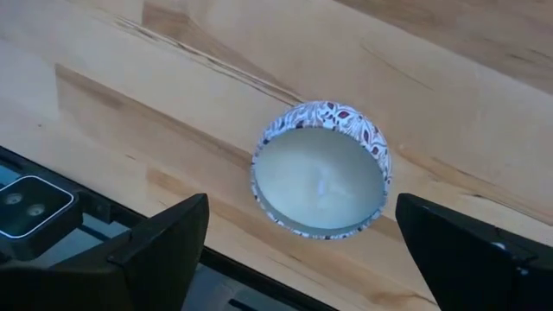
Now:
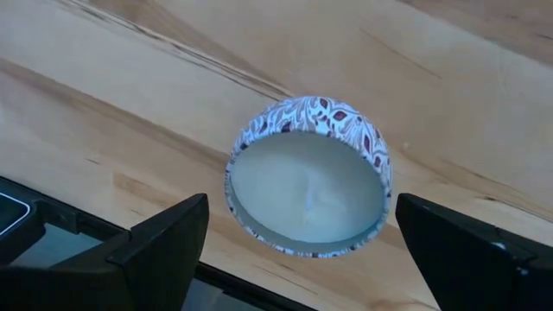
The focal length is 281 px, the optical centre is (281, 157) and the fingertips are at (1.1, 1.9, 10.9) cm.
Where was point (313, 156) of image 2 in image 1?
[322, 149]
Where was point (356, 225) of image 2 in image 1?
[361, 210]
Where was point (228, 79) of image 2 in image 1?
[253, 88]
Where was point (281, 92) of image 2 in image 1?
[296, 99]
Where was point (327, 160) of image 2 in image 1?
[334, 152]
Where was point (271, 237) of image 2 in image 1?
[289, 222]
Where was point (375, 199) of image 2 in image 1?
[375, 183]
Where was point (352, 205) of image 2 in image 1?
[356, 193]
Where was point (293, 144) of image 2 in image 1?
[306, 139]
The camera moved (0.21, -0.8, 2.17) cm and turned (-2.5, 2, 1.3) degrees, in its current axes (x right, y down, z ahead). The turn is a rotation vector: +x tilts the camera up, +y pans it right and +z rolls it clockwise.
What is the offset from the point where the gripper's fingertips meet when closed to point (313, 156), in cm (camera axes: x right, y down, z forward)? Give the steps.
Match in image 1: (322, 149)
Lens distortion: small
With the camera's turn undone = (322, 149) rotated by (2.5, -2, -1.3) degrees = (312, 136)
Disparity in y = 136 - 156 = -20 px
Pixels from centre = 136 - 157 = -21 px
Depth = (focal length * move down - pixels from centre * move ahead) / disparity = (281 * (-0.8) - (-21) * 2.17) / (-20) = (-224.8 - (-45.57)) / (-20) = -179.23 / (-20) = 9.0 cm
Right of the camera = (x - centre x) * depth / focal length = (313 - 281) * 9.0 / 281 = 1.0 cm
Down from the camera = (y - centre y) * depth / focal length = (156 - 157) * 9.0 / 281 = 0.0 cm
Offset = (right, down, depth) - fingertips = (1.0, 0.0, 9.0) - (1.1, 1.9, 10.9) = (-0.1, -1.9, -1.9) cm
Between the fingers? no
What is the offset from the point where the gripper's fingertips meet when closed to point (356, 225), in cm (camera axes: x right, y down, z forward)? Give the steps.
Match in image 1: (361, 210)
Lens distortion: small
With the camera's turn undone = (361, 210) rotated by (2.5, -2, -1.3) degrees = (351, 195)
Disparity in y = 195 - 225 = -30 px
Pixels from centre = 195 - 157 = 38 px
Depth = (focal length * move down - pixels from centre * move ahead) / disparity = (281 * (-0.8) - 38 * 2.17) / (-30) = (-224.8 - 82.46) / (-30) = -307.26 / (-30) = 10.2 cm
Right of the camera = (x - centre x) * depth / focal length = (356 - 281) * 10.2 / 281 = 2.7 cm
Down from the camera = (y - centre y) * depth / focal length = (225 - 157) * 10.2 / 281 = 2.5 cm
Offset = (right, down, depth) - fingertips = (2.7, 2.5, 10.2) - (1.1, 1.9, 10.9) = (1.6, 0.6, -0.7) cm
Between the fingers? yes
